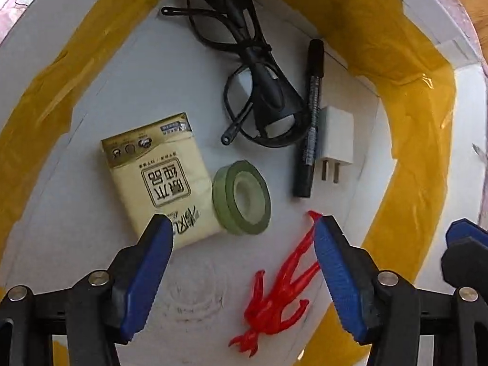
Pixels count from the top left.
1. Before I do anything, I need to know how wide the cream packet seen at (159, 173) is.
Looks like 5.2 centimetres.
